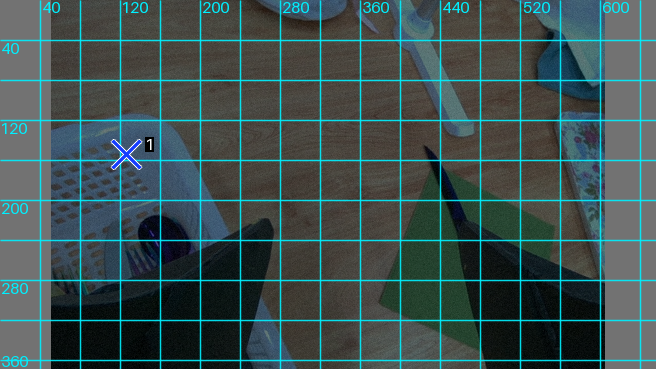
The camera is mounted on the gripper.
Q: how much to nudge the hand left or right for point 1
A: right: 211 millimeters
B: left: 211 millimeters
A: B
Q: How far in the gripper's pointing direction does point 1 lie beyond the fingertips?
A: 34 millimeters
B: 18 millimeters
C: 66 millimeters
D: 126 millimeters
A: D
